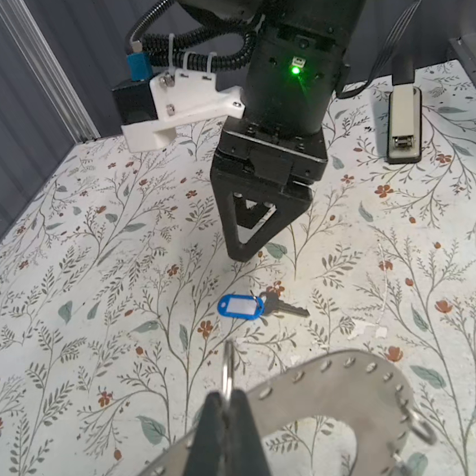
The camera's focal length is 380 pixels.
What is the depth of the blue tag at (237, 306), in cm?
38.0
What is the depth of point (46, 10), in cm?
70.9
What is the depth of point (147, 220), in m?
0.52
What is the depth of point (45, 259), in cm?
53.0
